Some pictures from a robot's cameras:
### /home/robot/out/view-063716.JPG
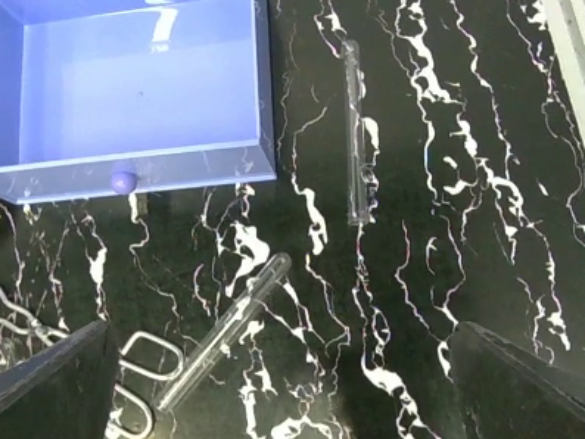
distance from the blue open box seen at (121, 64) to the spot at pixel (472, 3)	29.1 cm
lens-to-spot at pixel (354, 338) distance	41.8 cm
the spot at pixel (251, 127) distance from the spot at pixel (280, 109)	2.8 cm
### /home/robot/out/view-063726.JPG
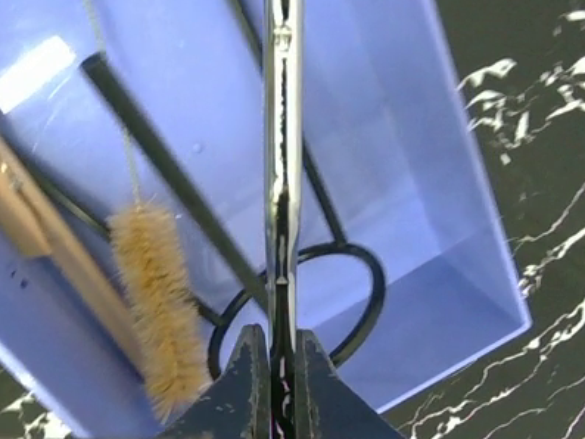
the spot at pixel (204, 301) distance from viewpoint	26.3 cm
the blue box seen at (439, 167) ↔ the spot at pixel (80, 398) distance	16.0 cm
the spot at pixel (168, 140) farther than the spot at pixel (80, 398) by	3.5 cm
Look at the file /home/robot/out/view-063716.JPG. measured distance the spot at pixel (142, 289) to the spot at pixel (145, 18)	23.2 cm
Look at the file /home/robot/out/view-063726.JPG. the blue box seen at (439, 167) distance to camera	22.9 cm
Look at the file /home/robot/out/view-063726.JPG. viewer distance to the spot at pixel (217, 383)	9.8 cm
